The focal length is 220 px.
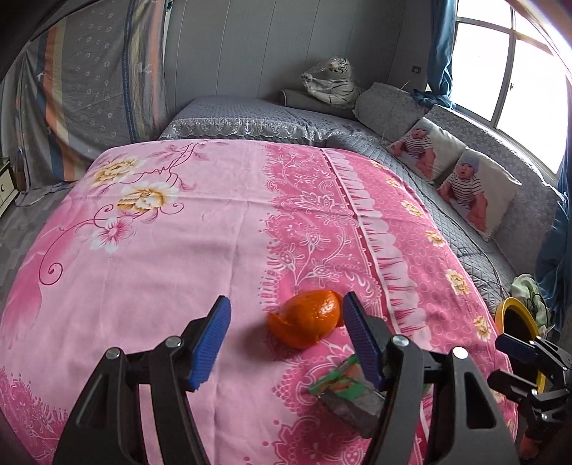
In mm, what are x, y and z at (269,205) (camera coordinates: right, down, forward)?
(-24, -52, 294)

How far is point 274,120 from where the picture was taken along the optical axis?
1162mm

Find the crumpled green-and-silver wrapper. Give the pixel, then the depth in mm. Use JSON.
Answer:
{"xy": [345, 395], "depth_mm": 127}

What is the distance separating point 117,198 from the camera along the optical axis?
253mm

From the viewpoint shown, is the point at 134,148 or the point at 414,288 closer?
the point at 414,288

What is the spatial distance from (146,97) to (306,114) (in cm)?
123.1

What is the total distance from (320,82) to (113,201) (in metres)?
1.96

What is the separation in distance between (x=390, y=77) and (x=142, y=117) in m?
2.44

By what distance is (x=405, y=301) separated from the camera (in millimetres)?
217

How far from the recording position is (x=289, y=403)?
0.13 meters

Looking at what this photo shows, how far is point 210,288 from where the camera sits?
0.19m

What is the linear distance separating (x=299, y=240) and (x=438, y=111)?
161.6 cm

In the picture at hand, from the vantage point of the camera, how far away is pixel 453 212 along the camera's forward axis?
31.32 inches

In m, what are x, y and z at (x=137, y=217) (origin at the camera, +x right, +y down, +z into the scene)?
(-0.190, -0.033, 0.234)

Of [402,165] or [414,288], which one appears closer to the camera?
[414,288]

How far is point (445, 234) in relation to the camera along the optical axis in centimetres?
59.9

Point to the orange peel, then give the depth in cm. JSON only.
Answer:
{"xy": [306, 317], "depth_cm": 16.0}

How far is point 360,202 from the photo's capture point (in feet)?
1.11

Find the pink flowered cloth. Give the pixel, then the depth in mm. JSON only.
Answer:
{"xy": [179, 250], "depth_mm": 214}

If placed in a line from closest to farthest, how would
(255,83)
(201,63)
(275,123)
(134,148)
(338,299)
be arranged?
1. (338,299)
2. (134,148)
3. (275,123)
4. (201,63)
5. (255,83)
